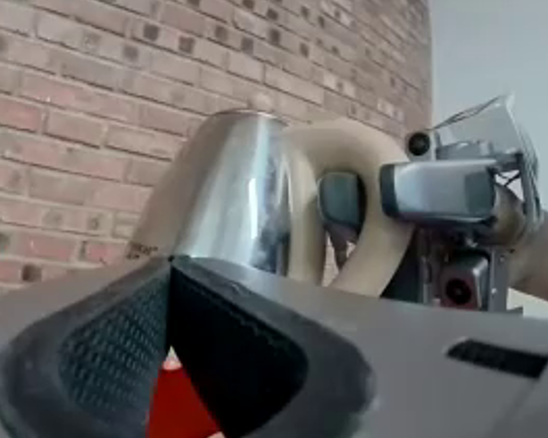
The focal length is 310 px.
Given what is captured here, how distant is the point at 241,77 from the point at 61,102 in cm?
40.9

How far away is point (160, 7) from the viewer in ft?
1.66

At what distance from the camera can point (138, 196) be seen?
57.9cm

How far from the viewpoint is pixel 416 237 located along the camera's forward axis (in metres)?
0.18

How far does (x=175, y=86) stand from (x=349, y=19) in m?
0.68

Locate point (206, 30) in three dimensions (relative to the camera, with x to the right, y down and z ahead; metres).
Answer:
(-0.125, -0.400, 0.588)

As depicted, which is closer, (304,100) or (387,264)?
(387,264)

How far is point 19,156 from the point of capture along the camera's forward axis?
409mm

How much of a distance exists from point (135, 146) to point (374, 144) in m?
0.49

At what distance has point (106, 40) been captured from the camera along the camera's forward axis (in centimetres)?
45.2

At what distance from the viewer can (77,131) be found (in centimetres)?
46.6

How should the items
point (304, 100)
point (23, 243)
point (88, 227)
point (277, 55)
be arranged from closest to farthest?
point (23, 243) < point (88, 227) < point (277, 55) < point (304, 100)

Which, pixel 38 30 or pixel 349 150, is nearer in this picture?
pixel 349 150

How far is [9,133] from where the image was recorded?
0.39 m

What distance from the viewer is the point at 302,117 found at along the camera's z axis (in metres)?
0.83

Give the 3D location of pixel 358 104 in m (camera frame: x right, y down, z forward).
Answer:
(0.281, -0.342, 0.999)

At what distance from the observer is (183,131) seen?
61.1 centimetres

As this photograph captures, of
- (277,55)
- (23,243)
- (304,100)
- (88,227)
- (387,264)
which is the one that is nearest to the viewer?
(387,264)

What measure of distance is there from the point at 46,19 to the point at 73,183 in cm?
31.0

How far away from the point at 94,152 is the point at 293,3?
65.9cm

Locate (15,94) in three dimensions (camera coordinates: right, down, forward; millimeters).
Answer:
(-418, -183, 373)

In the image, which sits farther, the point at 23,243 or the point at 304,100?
the point at 304,100

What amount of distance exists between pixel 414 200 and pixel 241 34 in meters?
0.66
